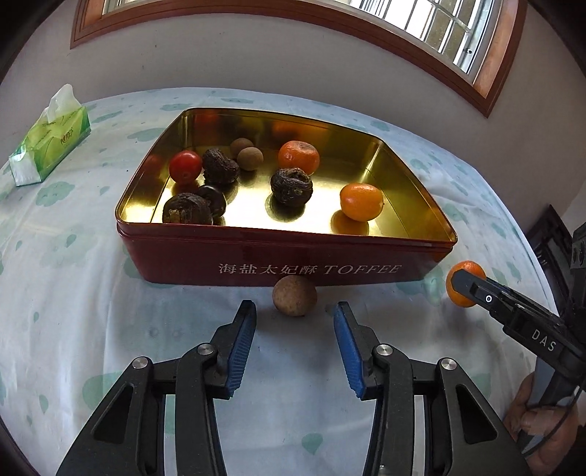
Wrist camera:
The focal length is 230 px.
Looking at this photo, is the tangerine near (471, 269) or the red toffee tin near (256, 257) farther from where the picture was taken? tangerine
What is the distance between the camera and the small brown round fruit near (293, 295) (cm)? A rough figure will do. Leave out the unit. 12
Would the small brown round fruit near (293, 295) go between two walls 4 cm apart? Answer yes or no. Yes.
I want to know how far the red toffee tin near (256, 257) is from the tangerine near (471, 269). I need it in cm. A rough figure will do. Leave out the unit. 17
